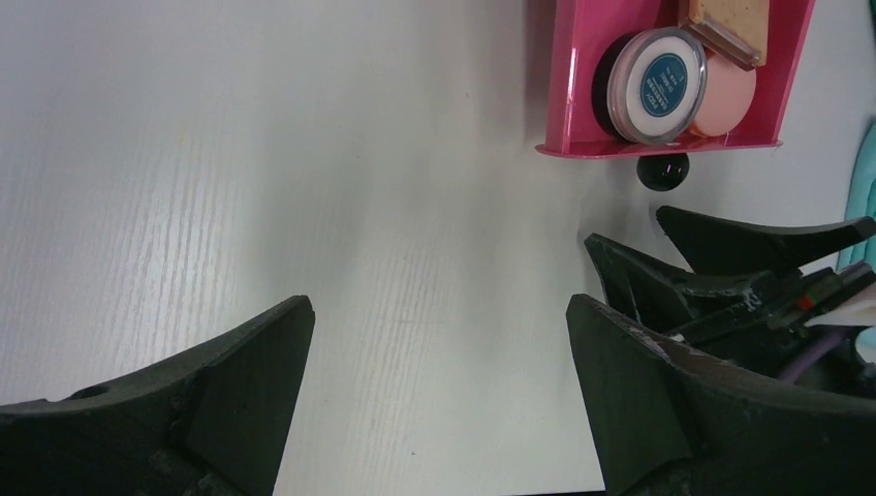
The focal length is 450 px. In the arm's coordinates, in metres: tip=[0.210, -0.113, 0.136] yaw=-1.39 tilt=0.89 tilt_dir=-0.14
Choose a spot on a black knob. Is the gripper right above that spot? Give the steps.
Black knob: at (661, 169)
Spot straight below the gripper: (364, 270)
Gap right in the picture ≈ 0.171 m
Gap up in the picture ≈ 0.060 m
Picture right, in the arm's axes = (cos(yaw), sin(yaw)) = (cos(-1.39), sin(-1.39)) = (0.180, -0.984)
Picture up, in the arm's axes = (-sin(yaw), cos(yaw)) = (0.984, 0.180)
Move = gap right × picture right + gap up × picture up = 0.171 × (0.180, -0.984) + 0.060 × (0.984, 0.180) = (0.090, -0.157) m
Target = tip + move = (0.210, -0.113) + (0.090, -0.157) = (0.300, -0.270) m
Distance to move = √(0.090² + (-0.157)²) = 0.181 m
Lined up (within 0.02 m)? 0.181 ≥ 0.02, so no
